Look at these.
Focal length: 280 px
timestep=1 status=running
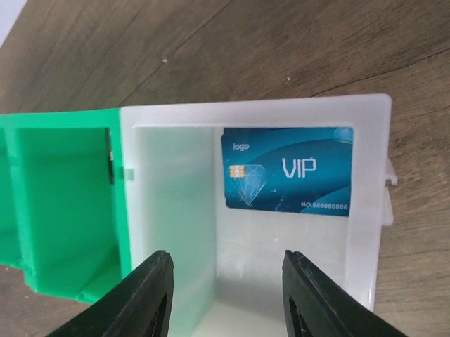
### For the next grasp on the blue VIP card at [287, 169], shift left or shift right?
Right.

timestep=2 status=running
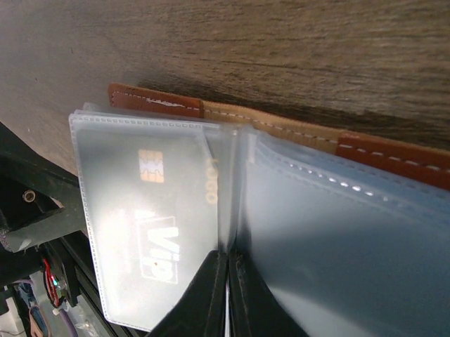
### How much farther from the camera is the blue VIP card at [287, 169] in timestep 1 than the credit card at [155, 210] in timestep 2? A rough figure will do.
3 in.

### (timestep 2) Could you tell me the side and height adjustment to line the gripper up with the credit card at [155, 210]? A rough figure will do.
1 in to the left, 1 in up.

